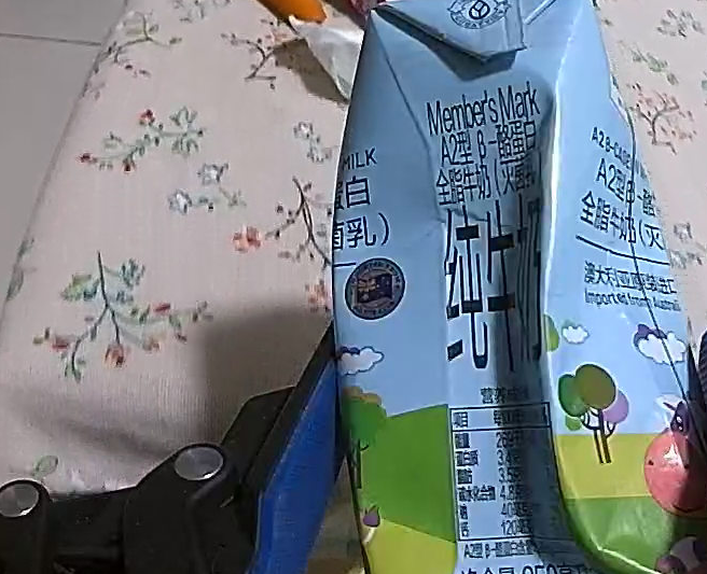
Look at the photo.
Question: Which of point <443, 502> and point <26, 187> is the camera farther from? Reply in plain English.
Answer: The more distant is point <26, 187>.

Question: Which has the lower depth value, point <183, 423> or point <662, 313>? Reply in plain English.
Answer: Pretty sure it's point <662, 313>.

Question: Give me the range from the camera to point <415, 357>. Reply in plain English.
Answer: Its depth is about 4.0 inches.

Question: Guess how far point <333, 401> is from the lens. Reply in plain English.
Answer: It's roughly 4.2 inches from the lens.

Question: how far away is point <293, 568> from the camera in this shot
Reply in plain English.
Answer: I'd say 3.3 inches.

